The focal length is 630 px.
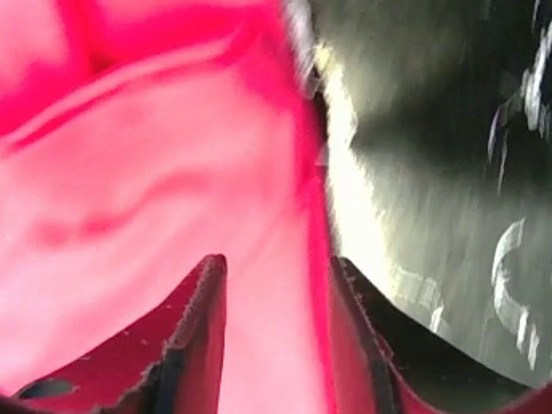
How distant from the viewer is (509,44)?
14.6 cm

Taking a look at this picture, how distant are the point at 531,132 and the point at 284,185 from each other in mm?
68

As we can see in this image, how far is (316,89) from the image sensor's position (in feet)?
0.56

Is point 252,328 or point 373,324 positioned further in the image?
point 252,328

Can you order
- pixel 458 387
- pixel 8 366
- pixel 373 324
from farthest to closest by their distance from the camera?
pixel 8 366, pixel 373 324, pixel 458 387

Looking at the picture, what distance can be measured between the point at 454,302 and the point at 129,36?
122mm

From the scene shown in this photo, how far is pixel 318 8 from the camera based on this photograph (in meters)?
0.16

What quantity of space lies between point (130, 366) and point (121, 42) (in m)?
0.12

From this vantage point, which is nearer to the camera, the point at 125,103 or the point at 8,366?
the point at 125,103

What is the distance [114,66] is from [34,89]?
28mm

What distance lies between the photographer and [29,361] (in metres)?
0.26

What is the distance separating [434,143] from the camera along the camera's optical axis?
0.17m

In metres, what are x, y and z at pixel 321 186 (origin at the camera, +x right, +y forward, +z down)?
(0.013, 0.185, -0.006)

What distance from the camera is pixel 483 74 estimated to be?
15.2 cm

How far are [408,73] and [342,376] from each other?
0.08 meters

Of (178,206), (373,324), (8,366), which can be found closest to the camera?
(373,324)

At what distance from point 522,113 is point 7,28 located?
14.6 centimetres

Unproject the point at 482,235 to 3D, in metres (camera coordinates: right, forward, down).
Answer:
(0.056, 0.170, 0.008)

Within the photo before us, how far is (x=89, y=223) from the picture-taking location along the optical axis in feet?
0.70

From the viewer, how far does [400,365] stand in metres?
0.08

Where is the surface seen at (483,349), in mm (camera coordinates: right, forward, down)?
(61, 184, 42)

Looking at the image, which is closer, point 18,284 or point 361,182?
point 361,182

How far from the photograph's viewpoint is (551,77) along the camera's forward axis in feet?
0.48
